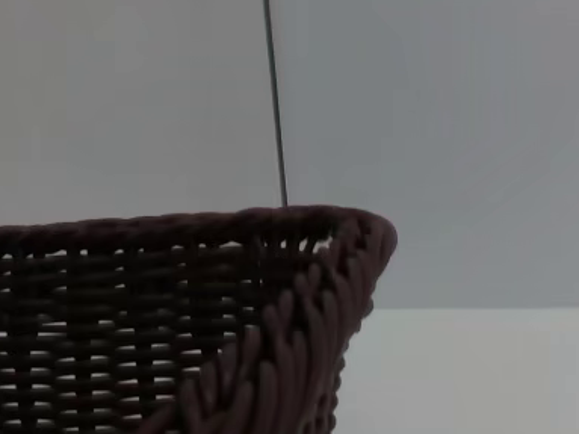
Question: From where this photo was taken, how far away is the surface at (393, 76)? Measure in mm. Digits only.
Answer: 472

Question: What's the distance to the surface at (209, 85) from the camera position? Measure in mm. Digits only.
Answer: 490

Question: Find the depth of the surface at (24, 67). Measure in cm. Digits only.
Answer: 50.9

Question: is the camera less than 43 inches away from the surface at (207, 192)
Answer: yes

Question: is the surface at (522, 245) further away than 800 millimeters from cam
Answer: no

